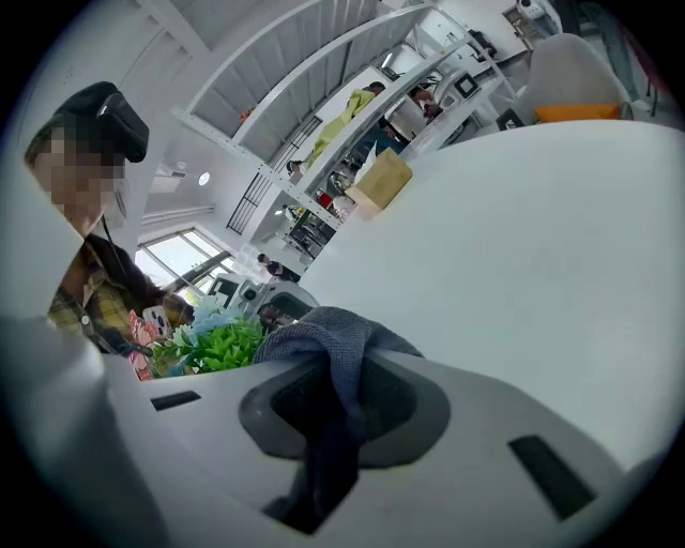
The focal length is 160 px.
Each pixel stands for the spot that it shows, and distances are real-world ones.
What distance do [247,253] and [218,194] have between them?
12.495 ft

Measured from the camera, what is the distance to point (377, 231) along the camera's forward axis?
322mm

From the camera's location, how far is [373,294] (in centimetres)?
21.6

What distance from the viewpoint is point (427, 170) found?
28.0cm

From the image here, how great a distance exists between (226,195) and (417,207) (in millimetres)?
8357

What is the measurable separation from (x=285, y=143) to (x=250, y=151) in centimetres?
44.4

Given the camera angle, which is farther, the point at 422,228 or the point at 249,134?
the point at 249,134

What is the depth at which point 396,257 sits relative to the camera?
21.9cm

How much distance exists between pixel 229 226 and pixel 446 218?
8.775m

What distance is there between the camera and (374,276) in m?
0.240

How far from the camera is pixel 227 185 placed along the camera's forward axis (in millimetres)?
5596

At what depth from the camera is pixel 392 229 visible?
274mm

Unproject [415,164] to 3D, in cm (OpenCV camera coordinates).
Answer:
(17.4, -26.7, 35.1)

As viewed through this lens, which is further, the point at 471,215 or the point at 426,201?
the point at 426,201

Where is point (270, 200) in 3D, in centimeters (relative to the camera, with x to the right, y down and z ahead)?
(-343.4, -307.2, 651.2)

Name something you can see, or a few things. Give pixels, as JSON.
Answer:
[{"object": "flowers", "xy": [214, 345]}, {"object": "cloth", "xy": [333, 333]}]

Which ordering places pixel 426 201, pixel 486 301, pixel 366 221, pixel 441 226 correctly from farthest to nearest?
pixel 366 221 → pixel 426 201 → pixel 441 226 → pixel 486 301

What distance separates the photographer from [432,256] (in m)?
0.163
